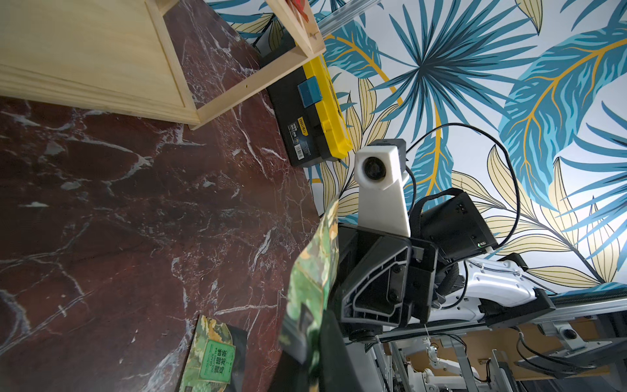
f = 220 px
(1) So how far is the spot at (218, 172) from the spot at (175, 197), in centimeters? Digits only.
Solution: 9.8
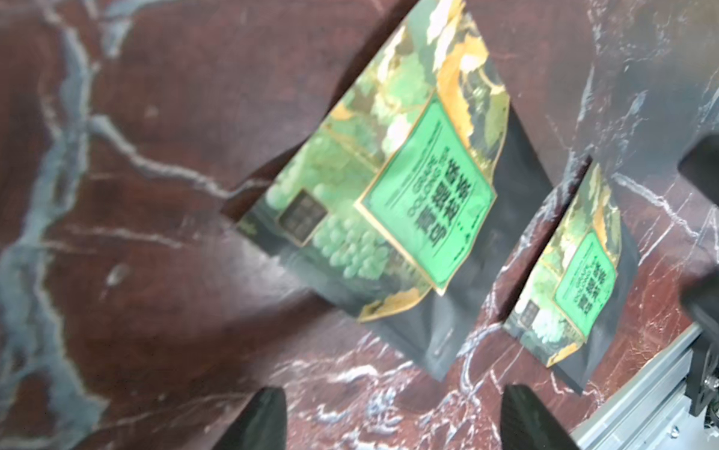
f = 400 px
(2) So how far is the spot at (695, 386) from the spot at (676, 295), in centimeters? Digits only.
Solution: 10.9
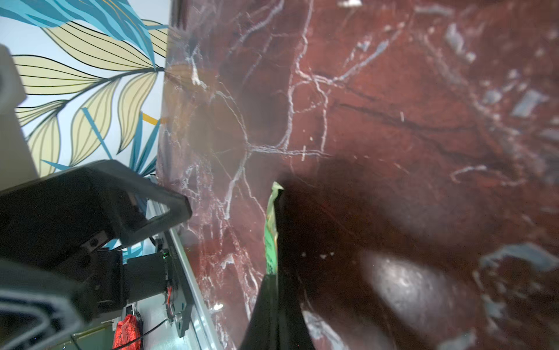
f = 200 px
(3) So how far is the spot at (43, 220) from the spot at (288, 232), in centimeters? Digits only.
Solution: 15.2
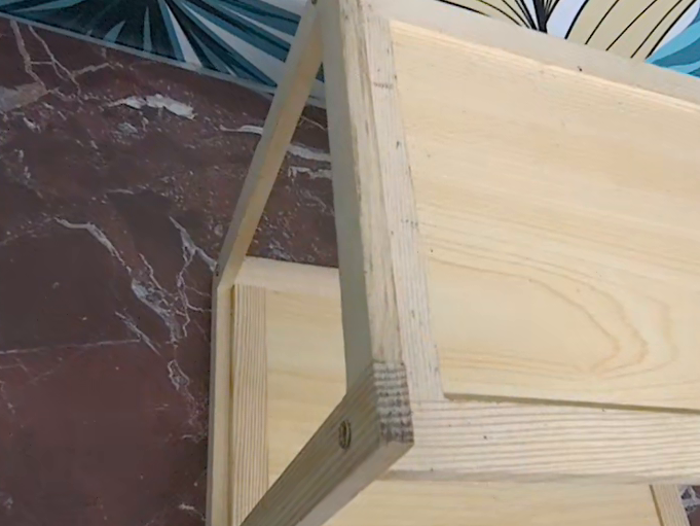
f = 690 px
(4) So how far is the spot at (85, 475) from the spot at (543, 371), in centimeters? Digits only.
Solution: 24.8
